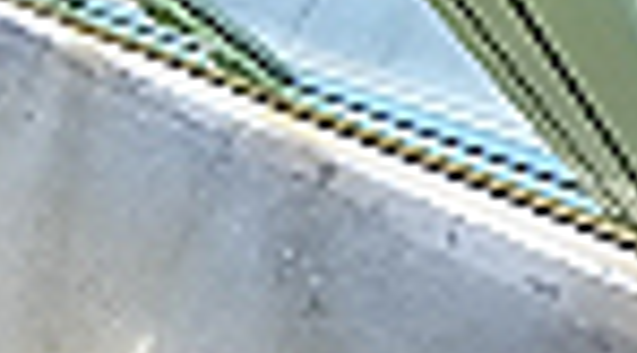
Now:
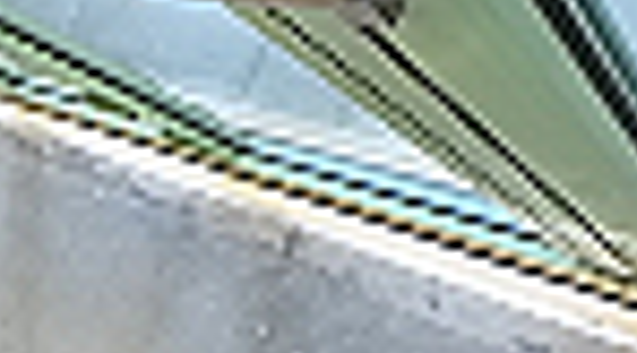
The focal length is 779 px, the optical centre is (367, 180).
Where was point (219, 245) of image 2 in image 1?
[253, 172]
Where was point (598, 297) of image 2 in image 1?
[616, 245]
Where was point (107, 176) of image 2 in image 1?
[151, 99]
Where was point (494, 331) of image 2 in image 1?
[510, 270]
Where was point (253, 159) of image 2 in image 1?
[296, 90]
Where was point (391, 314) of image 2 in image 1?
[411, 246]
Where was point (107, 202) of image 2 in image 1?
[150, 124]
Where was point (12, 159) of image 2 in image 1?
[65, 79]
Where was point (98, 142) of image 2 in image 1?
[148, 67]
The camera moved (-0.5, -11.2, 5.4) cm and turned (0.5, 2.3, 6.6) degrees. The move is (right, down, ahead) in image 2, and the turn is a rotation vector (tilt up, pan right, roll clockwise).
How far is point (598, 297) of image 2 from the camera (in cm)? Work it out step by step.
Same point in image 1: (616, 245)
Lens distortion: small
Corrected for the turn = (616, 245) rotated by (-0.5, -2.3, -6.6) degrees = (588, 224)
Parallax in y = 224 - 297 = -73 px
Pixels from centre = 224 - 180 = 44 px
Depth = (focal length * move down - pixels from centre * move ahead) / parallax = (779 * (-11.2) - 44 * 5.4) / (-73) = (-8724.8 - 237.6) / (-73) = -8962.4 / (-73) = 122.8 cm
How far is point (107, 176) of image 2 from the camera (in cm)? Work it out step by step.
Same point in image 1: (151, 99)
Lens distortion: small
Corrected for the turn = (151, 99) rotated by (-0.5, -2.3, -6.6) degrees = (110, 132)
Parallax in y = 132 - 176 = -44 px
Pixels from centre = 132 - 180 = -48 px
Depth = (focal length * move down - pixels from centre * move ahead) / parallax = (779 * (-11.2) - (-48) * 5.4) / (-44) = (-8724.8 - (-259.2)) / (-44) = -8465.6 / (-44) = 192.4 cm
